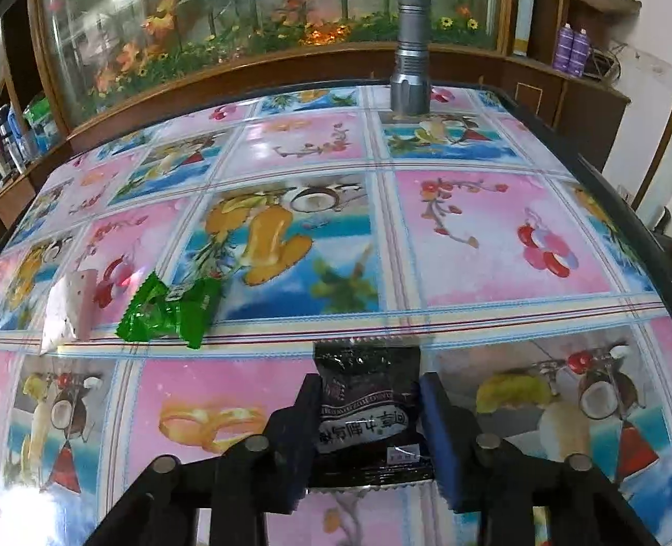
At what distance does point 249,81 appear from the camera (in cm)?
94.5

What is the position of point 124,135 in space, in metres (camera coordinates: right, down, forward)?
(-0.364, -0.239, 0.416)

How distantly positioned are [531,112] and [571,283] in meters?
0.302

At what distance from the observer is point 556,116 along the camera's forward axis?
906 millimetres

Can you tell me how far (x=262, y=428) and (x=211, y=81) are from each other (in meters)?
1.174

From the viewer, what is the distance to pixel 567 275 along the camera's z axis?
0.153 m

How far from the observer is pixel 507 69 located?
901 millimetres

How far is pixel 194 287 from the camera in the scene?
0.498 ft

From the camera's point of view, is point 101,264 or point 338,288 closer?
point 338,288

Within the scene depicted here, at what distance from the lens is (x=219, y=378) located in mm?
134

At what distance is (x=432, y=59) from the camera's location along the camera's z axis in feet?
3.010

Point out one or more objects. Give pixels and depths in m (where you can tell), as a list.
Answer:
- small black snack packet (369, 411): 0.103 m
- grey metal flashlight (411, 60): 0.282 m
- flower-painted glass panel (258, 8)
- green candy packet (170, 311): 0.139 m
- white-pink packet (69, 308)

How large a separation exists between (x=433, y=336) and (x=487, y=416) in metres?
0.044

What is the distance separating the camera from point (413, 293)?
0.156 metres

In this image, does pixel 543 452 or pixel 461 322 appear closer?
pixel 543 452

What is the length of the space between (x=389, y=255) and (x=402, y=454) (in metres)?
0.109

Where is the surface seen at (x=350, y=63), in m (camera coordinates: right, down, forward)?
(0.029, -0.732, 0.935)

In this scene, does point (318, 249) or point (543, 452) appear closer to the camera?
point (543, 452)
